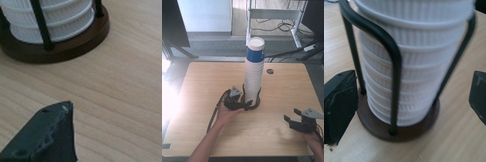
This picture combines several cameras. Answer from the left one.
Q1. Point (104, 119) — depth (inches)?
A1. About 8 inches from the camera.

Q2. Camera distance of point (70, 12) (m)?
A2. The depth is 0.25 metres.

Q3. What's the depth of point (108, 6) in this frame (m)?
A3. It's about 0.33 metres away.

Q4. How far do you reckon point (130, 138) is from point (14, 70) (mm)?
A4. The distance is about 125 millimetres.

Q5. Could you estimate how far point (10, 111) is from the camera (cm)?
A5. 23 centimetres.

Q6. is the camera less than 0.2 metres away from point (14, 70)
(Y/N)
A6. N

